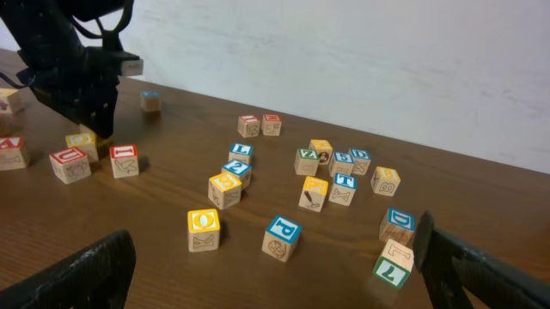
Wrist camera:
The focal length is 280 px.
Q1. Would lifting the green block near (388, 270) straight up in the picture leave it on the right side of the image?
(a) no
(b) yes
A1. b

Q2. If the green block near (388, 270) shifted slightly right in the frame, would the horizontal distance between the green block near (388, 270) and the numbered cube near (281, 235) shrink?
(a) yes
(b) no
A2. b

